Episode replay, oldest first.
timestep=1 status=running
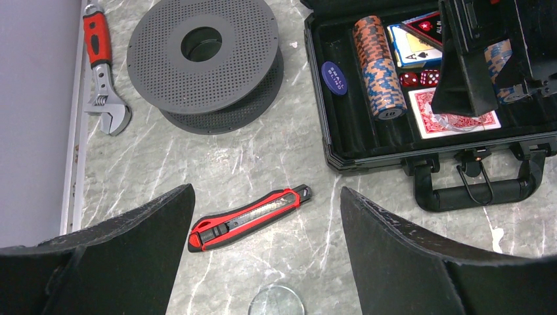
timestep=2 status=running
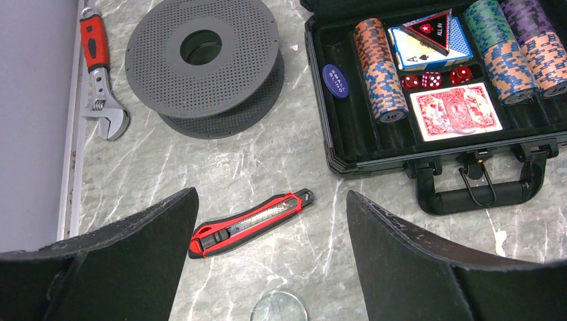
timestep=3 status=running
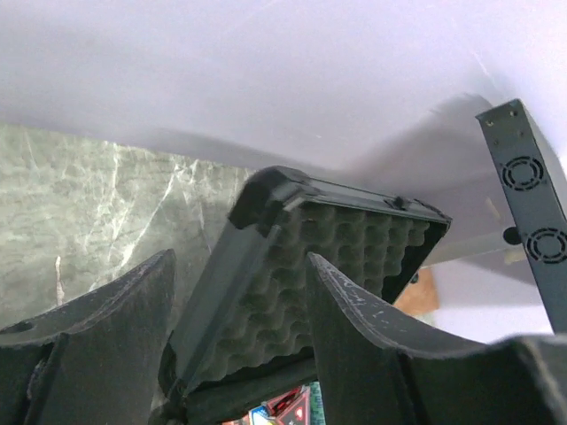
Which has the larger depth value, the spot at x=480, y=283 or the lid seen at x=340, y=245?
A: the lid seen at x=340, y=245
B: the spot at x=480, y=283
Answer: B
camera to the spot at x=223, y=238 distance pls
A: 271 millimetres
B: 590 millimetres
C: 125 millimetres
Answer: A
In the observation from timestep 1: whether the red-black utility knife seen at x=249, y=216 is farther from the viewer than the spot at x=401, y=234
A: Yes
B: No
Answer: A
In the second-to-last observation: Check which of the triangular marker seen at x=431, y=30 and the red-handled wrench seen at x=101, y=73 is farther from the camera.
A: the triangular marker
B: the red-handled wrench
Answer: B
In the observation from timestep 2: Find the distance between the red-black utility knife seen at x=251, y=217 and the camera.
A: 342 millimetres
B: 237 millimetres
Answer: A
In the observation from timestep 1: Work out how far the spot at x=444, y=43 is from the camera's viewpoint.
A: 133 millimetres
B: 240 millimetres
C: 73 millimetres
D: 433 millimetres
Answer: B
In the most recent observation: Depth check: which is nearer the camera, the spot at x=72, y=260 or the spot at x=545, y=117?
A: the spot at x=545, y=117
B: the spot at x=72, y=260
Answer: B
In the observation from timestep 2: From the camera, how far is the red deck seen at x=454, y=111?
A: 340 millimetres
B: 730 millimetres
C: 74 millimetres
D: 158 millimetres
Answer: A
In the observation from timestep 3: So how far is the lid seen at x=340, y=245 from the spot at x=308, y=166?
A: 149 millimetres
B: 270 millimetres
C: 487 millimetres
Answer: B
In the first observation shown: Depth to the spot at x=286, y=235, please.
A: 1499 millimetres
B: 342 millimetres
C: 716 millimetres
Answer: B
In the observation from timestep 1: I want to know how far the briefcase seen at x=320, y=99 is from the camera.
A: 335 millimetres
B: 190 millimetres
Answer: A
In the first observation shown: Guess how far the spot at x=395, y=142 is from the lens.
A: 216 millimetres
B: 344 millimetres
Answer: B
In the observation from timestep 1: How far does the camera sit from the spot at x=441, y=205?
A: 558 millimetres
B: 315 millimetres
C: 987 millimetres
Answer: B
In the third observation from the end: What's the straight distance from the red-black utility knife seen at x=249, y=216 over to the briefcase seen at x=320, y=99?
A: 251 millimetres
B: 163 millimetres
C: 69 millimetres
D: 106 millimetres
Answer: B
